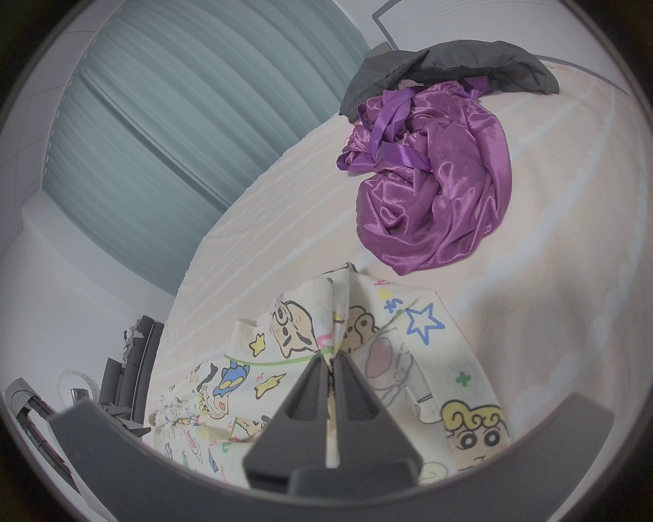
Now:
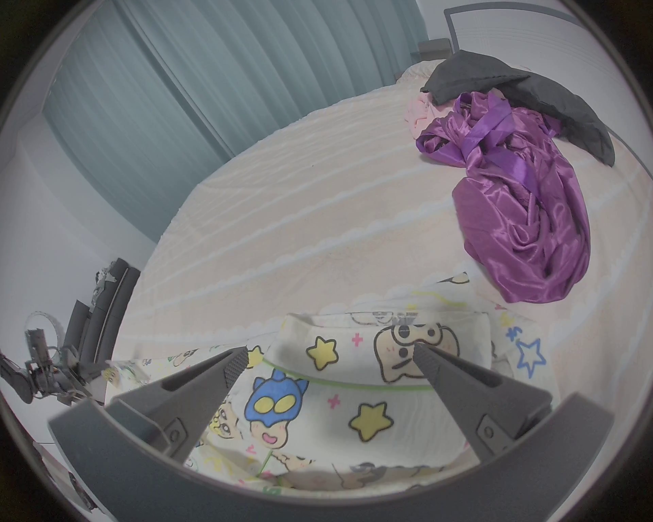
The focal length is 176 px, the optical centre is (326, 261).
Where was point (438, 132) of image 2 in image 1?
[352, 147]
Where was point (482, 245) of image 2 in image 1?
[364, 236]
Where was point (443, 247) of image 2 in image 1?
[348, 245]
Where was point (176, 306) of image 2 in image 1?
[191, 338]
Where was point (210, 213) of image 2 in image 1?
[212, 261]
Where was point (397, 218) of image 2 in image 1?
[321, 232]
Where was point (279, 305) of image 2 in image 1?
[248, 316]
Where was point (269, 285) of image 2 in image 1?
[244, 305]
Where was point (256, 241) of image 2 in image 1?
[240, 276]
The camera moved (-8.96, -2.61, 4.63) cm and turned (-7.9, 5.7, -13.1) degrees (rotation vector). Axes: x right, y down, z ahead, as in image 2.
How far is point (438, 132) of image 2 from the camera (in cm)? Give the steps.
Match in image 1: (352, 147)
Lens distortion: too large to triangulate
Estimated depth: about 17.7 cm
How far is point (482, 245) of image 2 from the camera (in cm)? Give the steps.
Match in image 1: (364, 236)
Lens distortion: too large to triangulate
Estimated depth: about 10.0 cm
